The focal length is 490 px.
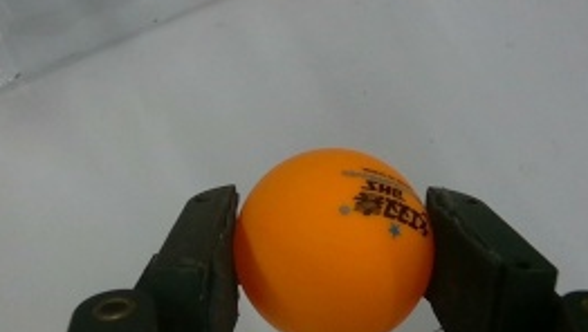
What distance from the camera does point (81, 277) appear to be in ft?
0.604

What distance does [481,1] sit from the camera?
24.6 centimetres

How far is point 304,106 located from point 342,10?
0.181 feet

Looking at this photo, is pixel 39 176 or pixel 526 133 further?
pixel 526 133

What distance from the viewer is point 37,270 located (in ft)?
0.603

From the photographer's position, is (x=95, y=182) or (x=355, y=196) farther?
(x=95, y=182)

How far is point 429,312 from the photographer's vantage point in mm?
189

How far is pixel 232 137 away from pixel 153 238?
2.10 inches

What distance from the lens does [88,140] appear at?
204 mm

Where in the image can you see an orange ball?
(333,245)

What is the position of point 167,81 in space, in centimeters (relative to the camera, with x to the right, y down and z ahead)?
(-5.6, -3.7, 21.7)

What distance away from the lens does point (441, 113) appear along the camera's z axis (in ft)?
0.727

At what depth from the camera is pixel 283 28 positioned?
0.231 meters

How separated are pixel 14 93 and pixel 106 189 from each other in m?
0.061

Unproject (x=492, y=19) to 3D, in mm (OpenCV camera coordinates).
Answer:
(97, -71, 242)

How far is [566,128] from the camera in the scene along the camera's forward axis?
22.4 cm

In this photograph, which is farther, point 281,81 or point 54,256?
point 281,81

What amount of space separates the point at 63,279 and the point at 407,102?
0.162m
